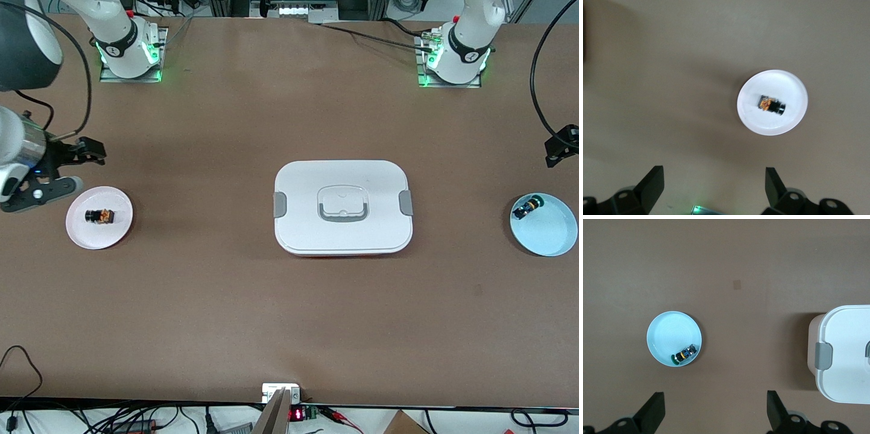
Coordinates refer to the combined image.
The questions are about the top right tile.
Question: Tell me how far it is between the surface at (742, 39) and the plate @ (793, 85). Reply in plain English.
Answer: The distance separating the surface at (742, 39) and the plate @ (793, 85) is roughly 0.176 m.

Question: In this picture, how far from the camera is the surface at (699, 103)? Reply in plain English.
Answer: The distance from the camera to the surface at (699, 103) is 0.493 m.

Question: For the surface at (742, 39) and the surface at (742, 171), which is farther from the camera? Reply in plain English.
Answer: Depth comparison of the surface at (742, 39) and the surface at (742, 171): the farther is the surface at (742, 171).

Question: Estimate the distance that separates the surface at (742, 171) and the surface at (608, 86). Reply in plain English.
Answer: Going straight from the surface at (742, 171) to the surface at (608, 86) covers 0.479 m.

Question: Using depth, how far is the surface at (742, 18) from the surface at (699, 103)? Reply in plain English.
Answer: Straight-line distance, the surface at (742, 18) to the surface at (699, 103): 0.246 m.

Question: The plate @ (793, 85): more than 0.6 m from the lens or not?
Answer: no

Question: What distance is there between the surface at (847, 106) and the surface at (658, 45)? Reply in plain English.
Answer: A straight line from the surface at (847, 106) to the surface at (658, 45) would be 0.527 m long.

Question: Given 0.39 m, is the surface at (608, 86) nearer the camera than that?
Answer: no

